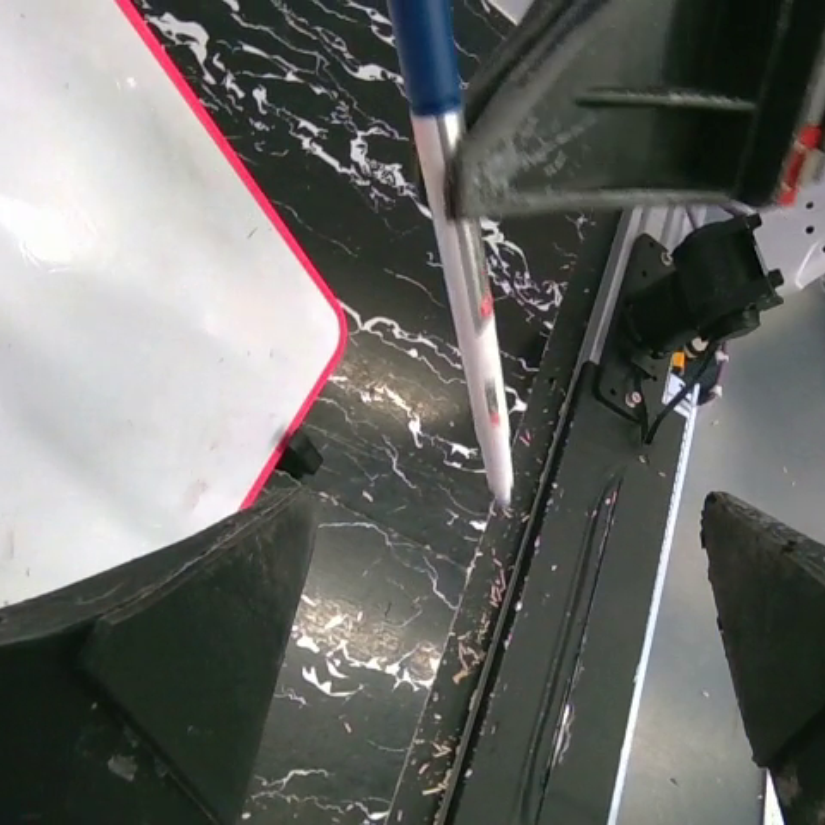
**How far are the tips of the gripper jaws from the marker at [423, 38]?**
Around 9.3 centimetres, I'd say.

